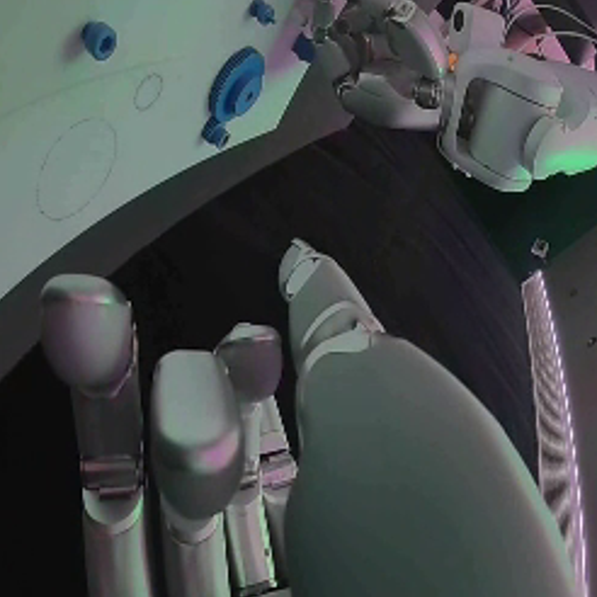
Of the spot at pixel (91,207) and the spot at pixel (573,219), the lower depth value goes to the spot at pixel (91,207).
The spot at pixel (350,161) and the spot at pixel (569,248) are 2.03 m apart.
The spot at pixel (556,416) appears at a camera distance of 1.39 m.
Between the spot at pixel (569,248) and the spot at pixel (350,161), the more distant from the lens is the spot at pixel (569,248).
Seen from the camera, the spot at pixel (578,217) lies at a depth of 2.05 m.
